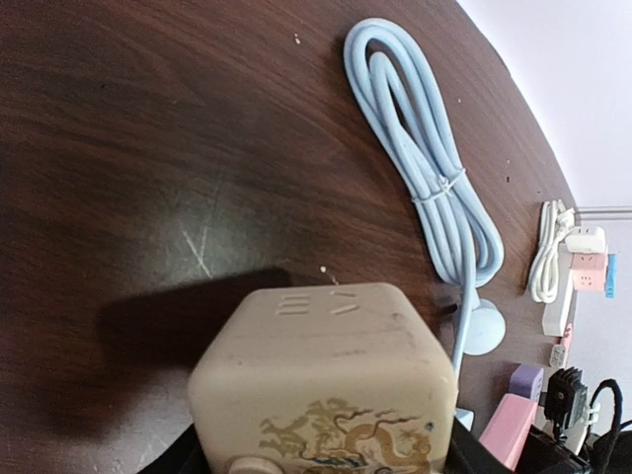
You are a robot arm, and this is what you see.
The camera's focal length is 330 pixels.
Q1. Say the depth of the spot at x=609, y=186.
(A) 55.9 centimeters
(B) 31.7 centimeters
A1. A

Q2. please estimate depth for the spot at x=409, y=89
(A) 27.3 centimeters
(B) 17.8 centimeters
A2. B

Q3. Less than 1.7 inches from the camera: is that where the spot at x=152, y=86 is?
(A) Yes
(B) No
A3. B

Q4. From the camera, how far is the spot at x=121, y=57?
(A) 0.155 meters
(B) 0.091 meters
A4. B

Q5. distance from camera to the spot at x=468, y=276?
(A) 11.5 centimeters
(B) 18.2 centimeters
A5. B

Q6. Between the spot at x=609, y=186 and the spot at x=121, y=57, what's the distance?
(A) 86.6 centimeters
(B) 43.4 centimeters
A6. A

